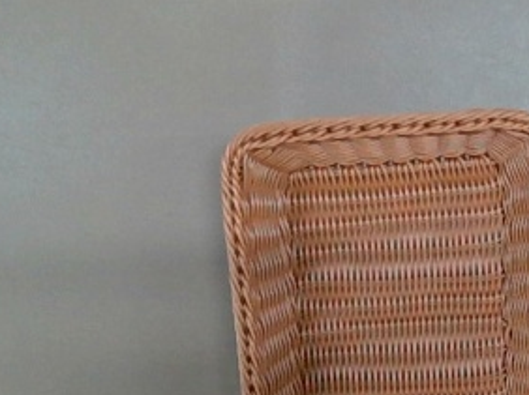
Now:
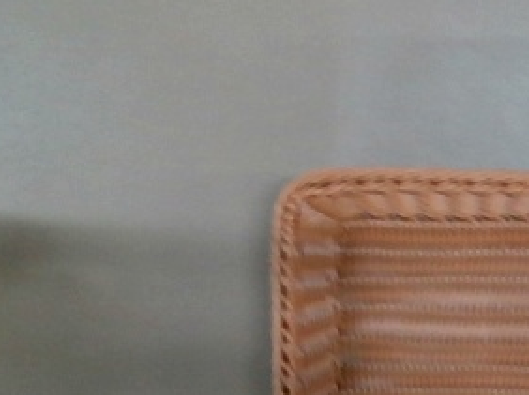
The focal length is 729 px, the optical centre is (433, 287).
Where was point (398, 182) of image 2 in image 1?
[331, 130]
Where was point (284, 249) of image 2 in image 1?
[232, 201]
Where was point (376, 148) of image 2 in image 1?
[313, 104]
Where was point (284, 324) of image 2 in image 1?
[239, 270]
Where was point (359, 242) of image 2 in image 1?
[305, 192]
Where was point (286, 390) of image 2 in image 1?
[246, 330]
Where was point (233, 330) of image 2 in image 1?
[198, 282]
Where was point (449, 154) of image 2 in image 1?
[381, 104]
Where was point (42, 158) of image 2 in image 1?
[8, 136]
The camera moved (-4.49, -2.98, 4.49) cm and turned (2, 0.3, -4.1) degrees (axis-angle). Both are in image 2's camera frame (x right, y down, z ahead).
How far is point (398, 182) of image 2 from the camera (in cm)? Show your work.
In image 1: (331, 130)
Lens distortion: small
Corrected for the turn = (331, 130) rotated by (-2, -0.3, 4.1) degrees = (338, 149)
Shift in x = 338 - 398 = -60 px
Pixels from centre = 338 - 433 = -95 px
Depth = (focal length · move right - pixels from centre · move ahead) / shift = (729 · (-4.49) - (-95) · 4.49) / (-60) = (-3273.21 - (-426.55)) / (-60) = -2846.66 / (-60) = 47.4 cm
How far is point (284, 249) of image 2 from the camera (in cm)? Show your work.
In image 1: (232, 201)
Lens distortion: small
Corrected for the turn = (232, 201) rotated by (-2, -0.3, 4.1) degrees = (234, 212)
Shift in x = 234 - 284 = -50 px
Pixels from centre = 234 - 433 = -199 px
Depth = (focal length · move right - pixels from centre · move ahead) / shift = (729 · (-4.49) - (-199) · 4.49) / (-50) = (-3273.21 - (-893.51)) / (-50) = -2379.7 / (-50) = 47.6 cm
